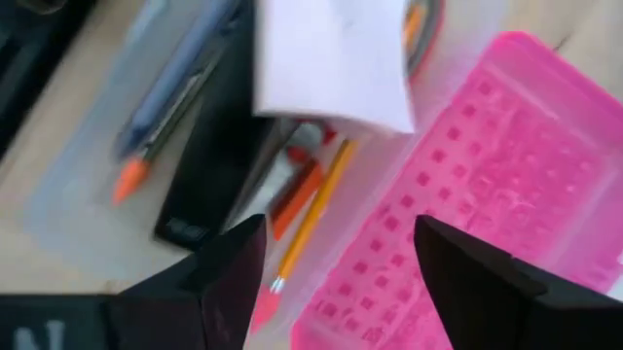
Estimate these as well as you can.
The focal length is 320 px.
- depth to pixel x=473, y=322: 7.4 cm
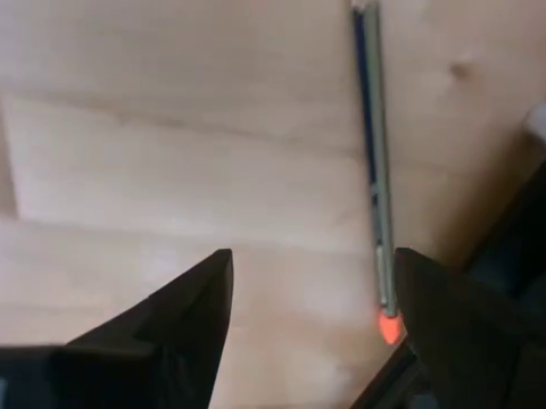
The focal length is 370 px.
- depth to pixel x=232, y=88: 10.9 cm
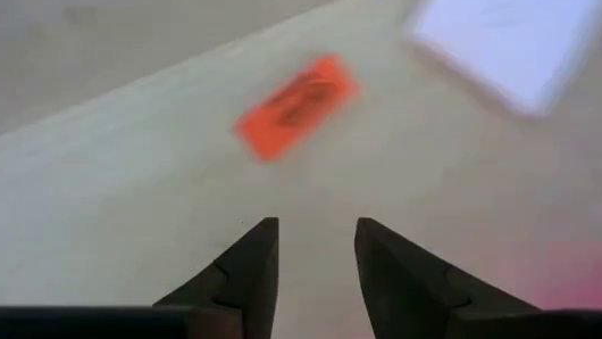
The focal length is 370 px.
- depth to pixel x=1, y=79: 12.6 cm
